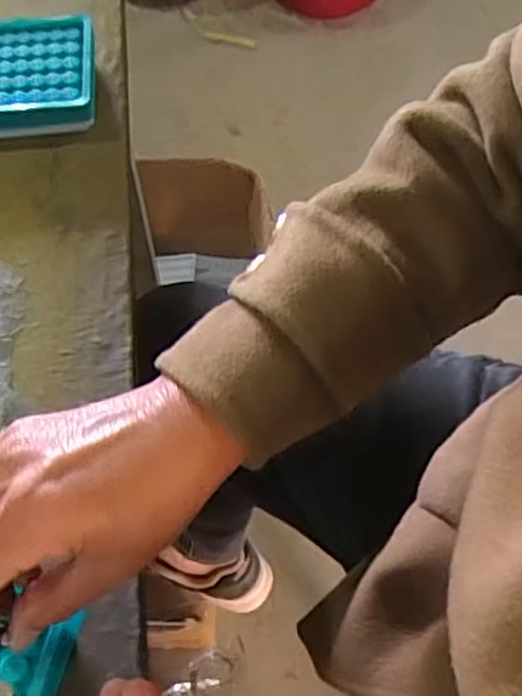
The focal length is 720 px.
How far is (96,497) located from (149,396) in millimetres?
49

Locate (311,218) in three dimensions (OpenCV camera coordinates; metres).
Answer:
(0.022, -0.056, 0.314)

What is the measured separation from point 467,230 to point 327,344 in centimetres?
7.9

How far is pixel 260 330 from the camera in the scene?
29.2 cm

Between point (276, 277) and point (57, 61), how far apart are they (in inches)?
11.66

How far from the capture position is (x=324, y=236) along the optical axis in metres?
0.31

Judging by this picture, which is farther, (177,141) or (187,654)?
(177,141)

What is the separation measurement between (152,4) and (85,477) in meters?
1.68

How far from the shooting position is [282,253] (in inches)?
12.26

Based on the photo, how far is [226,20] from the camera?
1.76m

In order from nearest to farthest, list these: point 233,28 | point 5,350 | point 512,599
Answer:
point 512,599
point 5,350
point 233,28

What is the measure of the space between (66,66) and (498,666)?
0.46m

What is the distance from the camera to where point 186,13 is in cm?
171.4

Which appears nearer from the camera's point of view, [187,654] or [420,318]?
[420,318]

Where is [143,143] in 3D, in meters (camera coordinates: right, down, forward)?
(-0.237, -0.410, 1.464)

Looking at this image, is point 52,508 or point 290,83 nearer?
point 52,508

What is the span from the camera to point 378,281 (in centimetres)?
29.7

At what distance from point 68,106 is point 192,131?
41.76 inches

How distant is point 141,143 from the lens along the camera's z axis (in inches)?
57.52

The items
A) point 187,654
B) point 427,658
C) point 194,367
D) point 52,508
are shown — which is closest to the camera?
point 52,508

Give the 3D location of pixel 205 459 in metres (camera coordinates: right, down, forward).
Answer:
(-0.022, 0.044, 0.281)

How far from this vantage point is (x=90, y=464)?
26.0cm

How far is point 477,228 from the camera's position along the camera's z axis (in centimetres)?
30.9
